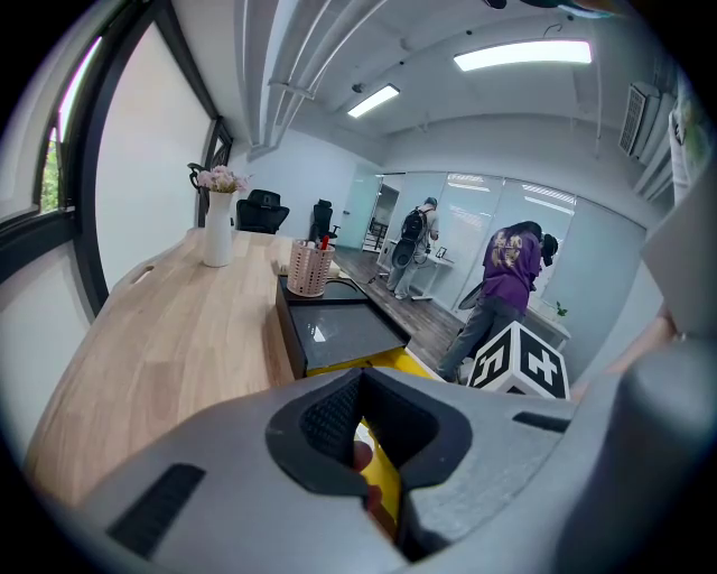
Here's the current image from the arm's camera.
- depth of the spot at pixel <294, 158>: 300 centimeters
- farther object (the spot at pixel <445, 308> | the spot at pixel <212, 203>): the spot at pixel <445, 308>
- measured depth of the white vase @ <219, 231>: 42 centimeters
